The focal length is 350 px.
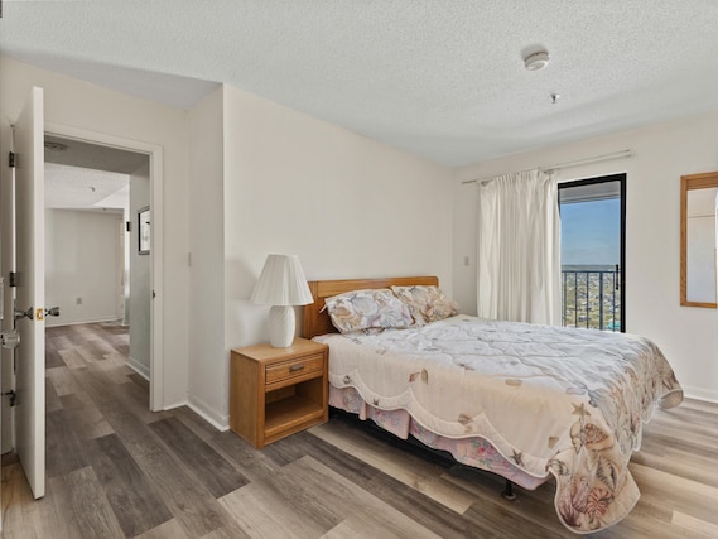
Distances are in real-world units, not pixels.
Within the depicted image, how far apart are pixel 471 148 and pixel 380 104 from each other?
1471mm

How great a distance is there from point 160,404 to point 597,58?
3905mm

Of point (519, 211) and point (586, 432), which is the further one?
point (519, 211)

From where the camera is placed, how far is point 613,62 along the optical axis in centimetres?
209

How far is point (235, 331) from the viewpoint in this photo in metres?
2.57

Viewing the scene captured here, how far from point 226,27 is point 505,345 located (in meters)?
2.54

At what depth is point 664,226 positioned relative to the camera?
9.75 feet

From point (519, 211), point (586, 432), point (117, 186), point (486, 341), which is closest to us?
point (586, 432)

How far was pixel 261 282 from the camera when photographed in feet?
8.23

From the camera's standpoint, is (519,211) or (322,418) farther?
(519,211)

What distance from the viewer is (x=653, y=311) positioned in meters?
3.04

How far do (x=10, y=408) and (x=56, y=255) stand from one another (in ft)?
18.7

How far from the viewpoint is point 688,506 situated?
1592 millimetres

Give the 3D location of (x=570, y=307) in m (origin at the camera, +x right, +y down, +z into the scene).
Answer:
(2.75, 0.49, 4.35)

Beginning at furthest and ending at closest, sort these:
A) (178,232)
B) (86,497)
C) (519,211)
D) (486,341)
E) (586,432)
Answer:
(519,211) → (178,232) → (486,341) → (86,497) → (586,432)

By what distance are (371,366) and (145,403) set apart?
204 cm

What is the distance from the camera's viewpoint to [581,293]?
4.24 metres

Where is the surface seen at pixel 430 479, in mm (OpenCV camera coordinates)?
(398, 1149, 1882)

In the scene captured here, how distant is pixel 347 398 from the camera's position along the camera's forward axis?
2.47m

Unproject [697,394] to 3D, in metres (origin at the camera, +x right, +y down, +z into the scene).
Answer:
(2.89, 1.07, 2.82)

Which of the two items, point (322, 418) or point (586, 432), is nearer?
point (586, 432)

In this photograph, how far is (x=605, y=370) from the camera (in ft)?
5.79

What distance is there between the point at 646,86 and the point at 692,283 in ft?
5.57
